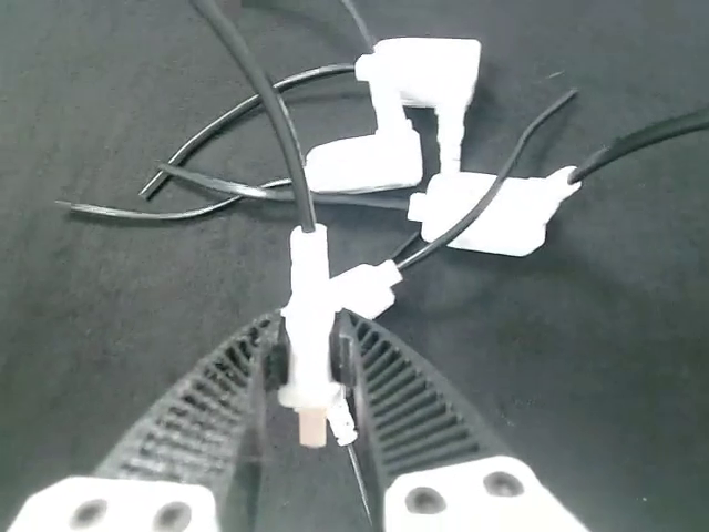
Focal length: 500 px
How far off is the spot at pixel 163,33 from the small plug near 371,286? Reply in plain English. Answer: From the small plug near 371,286 to the spot at pixel 163,33 it is 19.9 centimeters.
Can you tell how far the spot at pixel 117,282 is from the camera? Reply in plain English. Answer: In this image, the depth of the spot at pixel 117,282 is roughly 24.1 centimeters.
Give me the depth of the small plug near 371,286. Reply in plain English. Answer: The camera depth at the small plug near 371,286 is 19.4 centimeters.
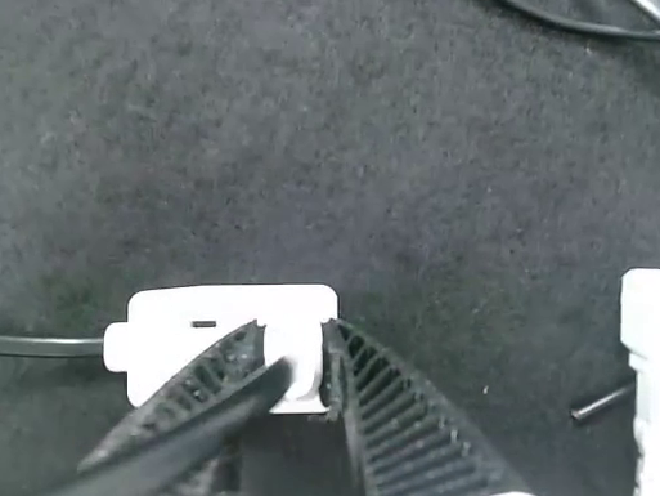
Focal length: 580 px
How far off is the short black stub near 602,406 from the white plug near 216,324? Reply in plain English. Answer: From the white plug near 216,324 to the short black stub near 602,406 it is 9.8 centimeters.
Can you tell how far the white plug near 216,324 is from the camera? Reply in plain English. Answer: In this image, the depth of the white plug near 216,324 is roughly 13.6 centimeters.
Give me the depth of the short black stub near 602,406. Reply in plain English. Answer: The camera depth at the short black stub near 602,406 is 14.5 centimeters.
